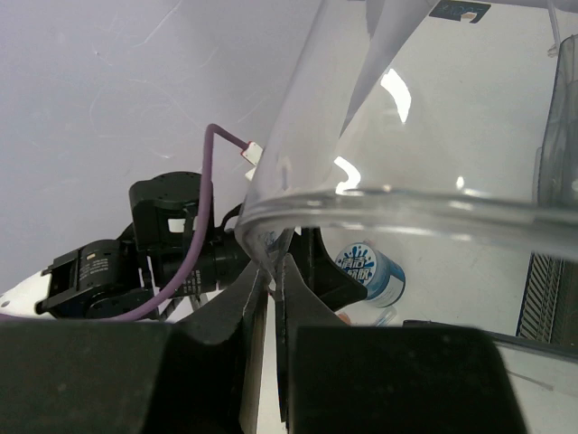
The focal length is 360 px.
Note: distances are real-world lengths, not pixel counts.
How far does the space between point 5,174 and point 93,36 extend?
0.237 metres

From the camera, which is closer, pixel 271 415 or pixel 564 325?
pixel 564 325

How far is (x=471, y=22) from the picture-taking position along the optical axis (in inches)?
21.32

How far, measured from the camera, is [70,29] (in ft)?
1.498

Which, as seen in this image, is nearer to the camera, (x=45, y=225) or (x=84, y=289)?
(x=84, y=289)

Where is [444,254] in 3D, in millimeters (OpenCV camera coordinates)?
(187, 39, 425)

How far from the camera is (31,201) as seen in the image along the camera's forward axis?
54.4 centimetres

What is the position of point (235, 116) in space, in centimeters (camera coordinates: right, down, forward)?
(-9.4, -18.4, 61.4)

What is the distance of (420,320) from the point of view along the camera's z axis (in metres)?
0.413

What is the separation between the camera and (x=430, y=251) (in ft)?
1.437

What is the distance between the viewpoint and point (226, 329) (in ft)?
0.242

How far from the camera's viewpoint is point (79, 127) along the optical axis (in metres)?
0.521

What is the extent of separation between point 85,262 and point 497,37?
23.22 inches

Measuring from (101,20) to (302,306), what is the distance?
1.766 ft

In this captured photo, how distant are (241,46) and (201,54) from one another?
64 mm

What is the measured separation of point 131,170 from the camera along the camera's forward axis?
0.590 m

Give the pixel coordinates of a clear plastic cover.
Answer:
(405, 212)

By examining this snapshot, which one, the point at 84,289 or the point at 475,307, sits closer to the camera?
the point at 84,289
